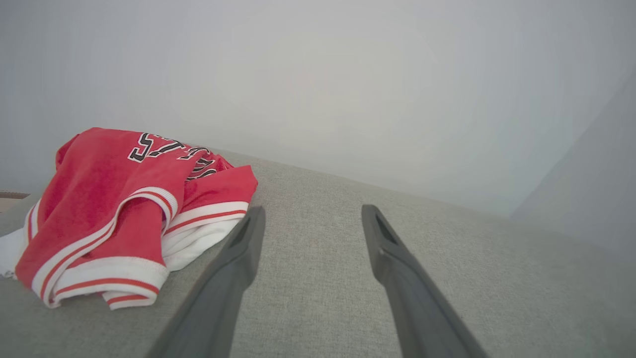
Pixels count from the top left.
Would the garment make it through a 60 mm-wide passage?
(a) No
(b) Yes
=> (a)
